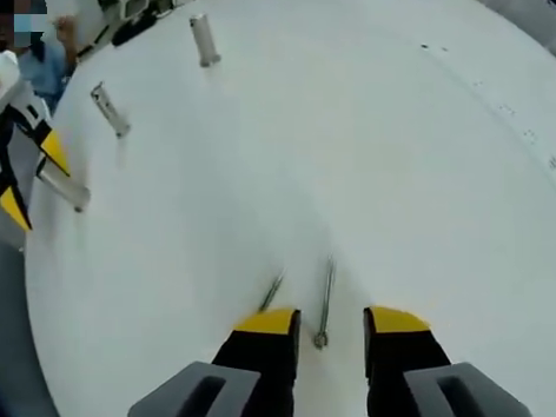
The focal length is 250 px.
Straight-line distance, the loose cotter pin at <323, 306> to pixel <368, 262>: 3.8 centimetres.
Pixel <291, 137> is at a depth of 18.5 centimetres.
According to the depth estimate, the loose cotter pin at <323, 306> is 13.2 centimetres from the camera.
